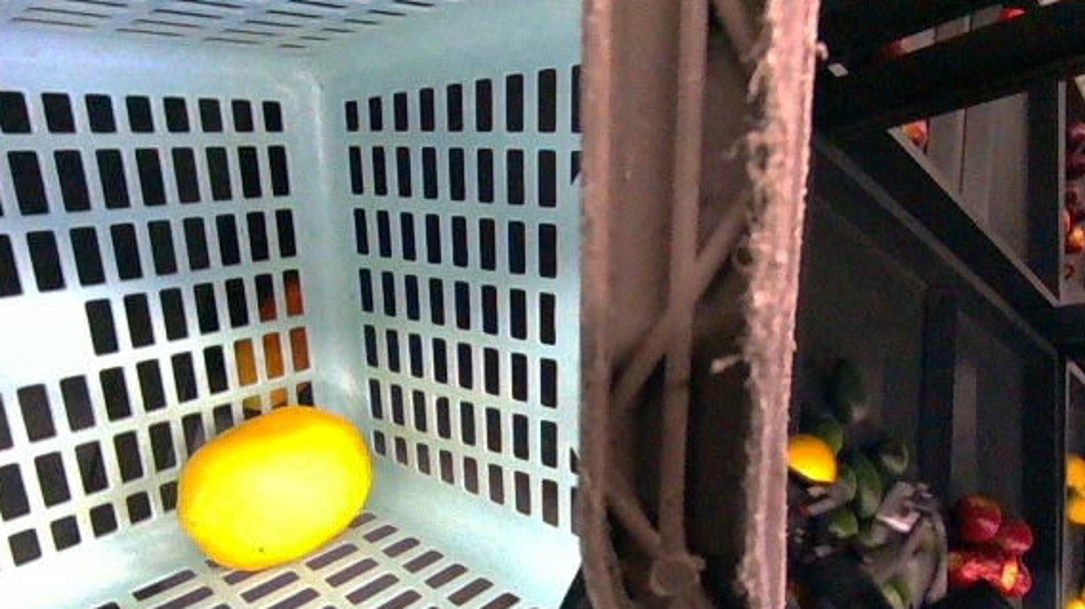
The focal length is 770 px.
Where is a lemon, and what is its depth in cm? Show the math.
Position in the image: (274, 482)
Opposite edges: (186, 532), (364, 443)
Apparent span = sqrt((364 - 186)**2 + (532 - 443)**2) = 199 px
True span ~ 7.8 cm
Distance = focal length * true span / apparent span = 770 * 7.8 / 199 = 30.2 cm
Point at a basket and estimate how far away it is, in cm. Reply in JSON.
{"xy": [451, 212], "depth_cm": 29.8}
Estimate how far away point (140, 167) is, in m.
0.28
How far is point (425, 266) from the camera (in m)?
0.32
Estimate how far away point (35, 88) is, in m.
0.25
